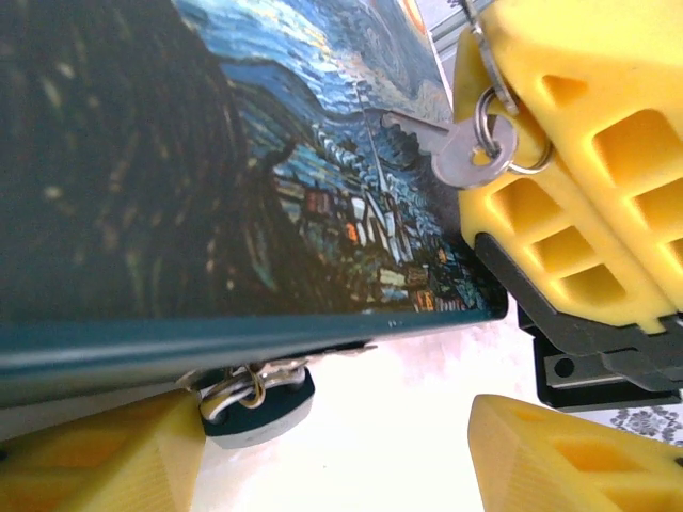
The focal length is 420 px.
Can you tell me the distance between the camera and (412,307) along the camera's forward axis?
65 millimetres

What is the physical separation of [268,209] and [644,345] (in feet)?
0.265

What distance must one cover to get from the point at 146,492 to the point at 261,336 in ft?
0.149

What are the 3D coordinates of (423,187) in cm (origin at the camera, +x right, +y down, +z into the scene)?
(1.7, -1.4, 8.2)

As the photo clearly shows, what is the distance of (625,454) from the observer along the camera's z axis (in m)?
0.066

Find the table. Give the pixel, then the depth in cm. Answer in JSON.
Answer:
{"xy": [411, 453], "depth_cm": 19.6}

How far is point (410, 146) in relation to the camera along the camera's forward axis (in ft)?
0.272

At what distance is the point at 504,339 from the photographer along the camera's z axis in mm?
386

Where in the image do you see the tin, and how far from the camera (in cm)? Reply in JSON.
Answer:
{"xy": [213, 181], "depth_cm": 4.2}

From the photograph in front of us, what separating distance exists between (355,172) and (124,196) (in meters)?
0.036

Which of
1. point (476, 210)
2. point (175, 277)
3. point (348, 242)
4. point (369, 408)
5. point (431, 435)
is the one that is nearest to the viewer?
point (175, 277)

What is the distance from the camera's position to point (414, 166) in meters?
0.081

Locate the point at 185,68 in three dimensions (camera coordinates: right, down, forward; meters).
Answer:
(-0.015, -0.020, 0.043)

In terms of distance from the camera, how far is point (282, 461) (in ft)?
0.437

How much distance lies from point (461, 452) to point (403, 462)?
0.068m

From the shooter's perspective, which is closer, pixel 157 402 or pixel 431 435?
pixel 157 402

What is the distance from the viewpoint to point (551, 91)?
0.209 feet

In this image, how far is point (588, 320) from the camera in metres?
0.086

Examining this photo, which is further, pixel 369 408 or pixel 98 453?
pixel 369 408
